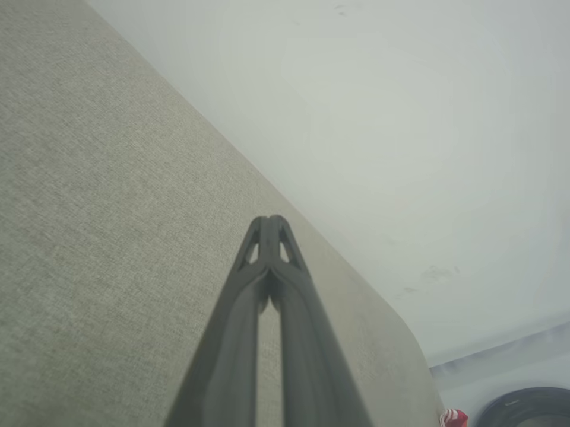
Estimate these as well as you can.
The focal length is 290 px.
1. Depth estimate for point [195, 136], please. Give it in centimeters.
34.9 cm
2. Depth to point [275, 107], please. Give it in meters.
0.578 m
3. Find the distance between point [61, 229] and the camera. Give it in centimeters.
17.0 cm
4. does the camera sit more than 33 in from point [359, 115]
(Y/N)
N
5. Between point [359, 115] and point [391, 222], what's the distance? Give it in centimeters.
29.9 cm
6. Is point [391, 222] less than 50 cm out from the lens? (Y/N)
N
